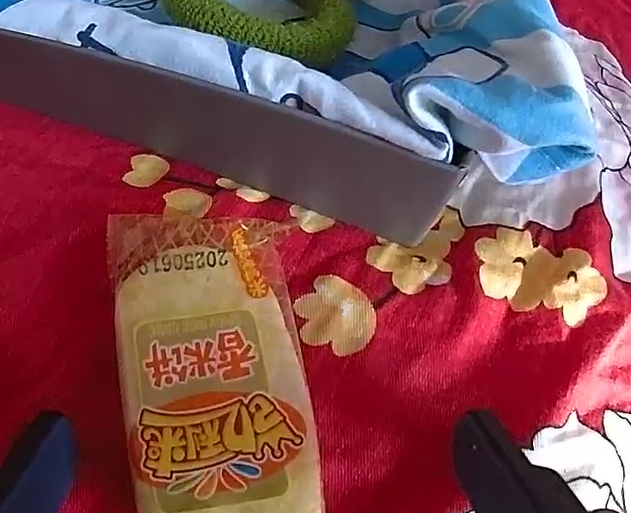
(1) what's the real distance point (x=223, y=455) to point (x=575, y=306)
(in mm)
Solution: about 105 mm
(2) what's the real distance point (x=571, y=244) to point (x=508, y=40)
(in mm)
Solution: about 65 mm
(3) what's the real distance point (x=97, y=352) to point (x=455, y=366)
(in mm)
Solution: about 91 mm
